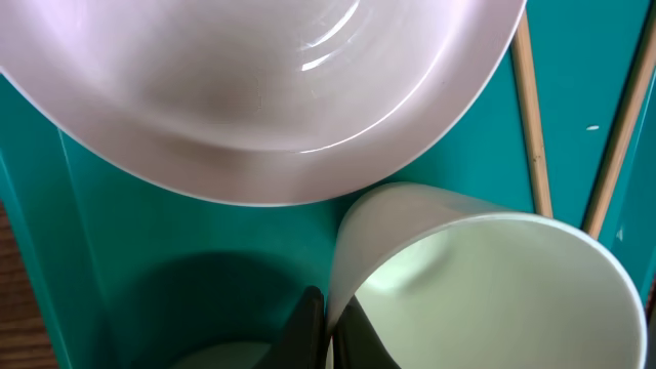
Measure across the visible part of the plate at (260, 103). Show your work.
Real span ≈ 15.0 cm
Edges: (32, 103), (470, 103)
Span in the image = 470 - 32 = 438 px
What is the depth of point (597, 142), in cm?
16.8
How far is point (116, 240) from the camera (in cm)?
14.1
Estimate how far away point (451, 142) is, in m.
0.154
